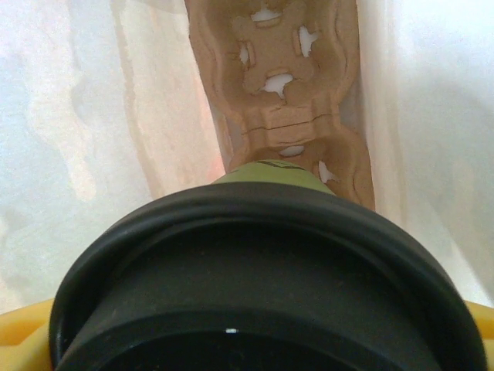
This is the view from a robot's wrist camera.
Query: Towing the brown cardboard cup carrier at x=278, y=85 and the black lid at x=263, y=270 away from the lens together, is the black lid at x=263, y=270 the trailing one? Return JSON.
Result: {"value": "yes"}
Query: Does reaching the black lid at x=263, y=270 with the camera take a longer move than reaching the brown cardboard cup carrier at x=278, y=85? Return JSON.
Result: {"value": "no"}
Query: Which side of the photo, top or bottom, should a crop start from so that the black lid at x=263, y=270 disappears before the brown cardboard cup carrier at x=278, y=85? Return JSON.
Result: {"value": "bottom"}
